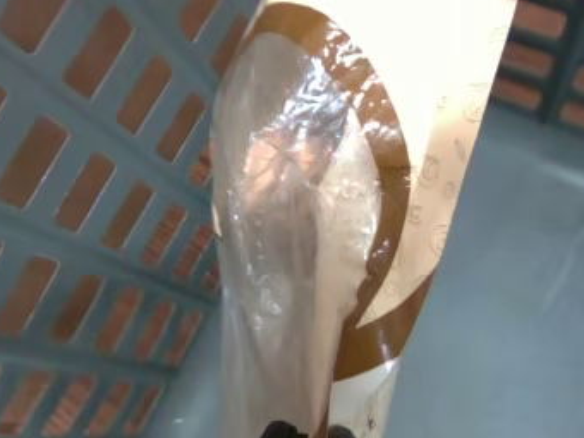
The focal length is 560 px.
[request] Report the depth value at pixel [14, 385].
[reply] Estimated at 0.177 metres.
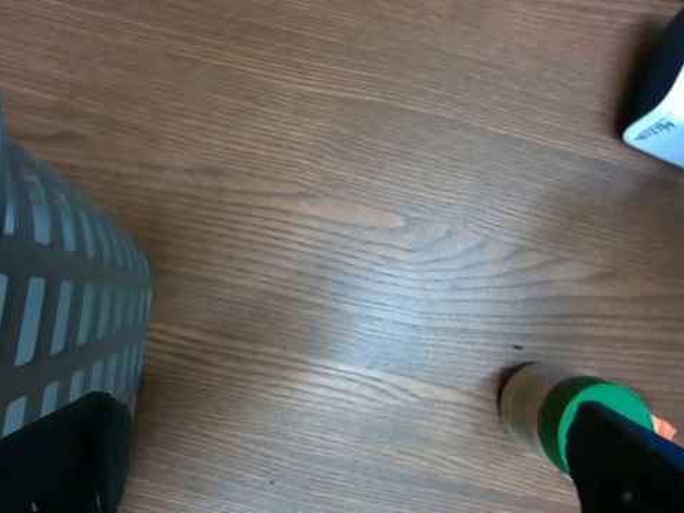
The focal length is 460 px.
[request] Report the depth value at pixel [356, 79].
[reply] Estimated at 0.376 metres.
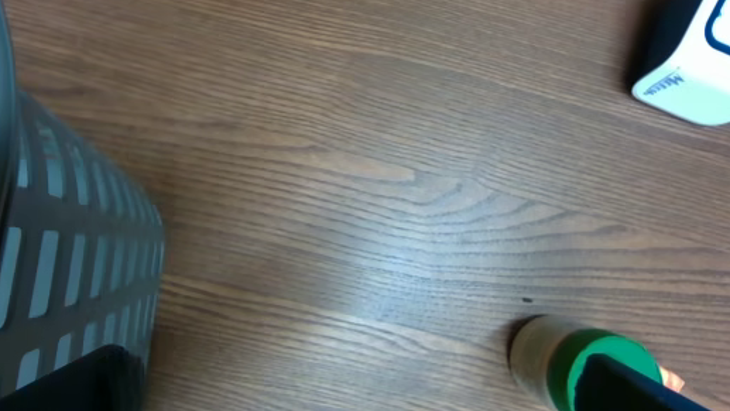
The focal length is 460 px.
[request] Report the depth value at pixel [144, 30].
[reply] Estimated at 0.353 metres.
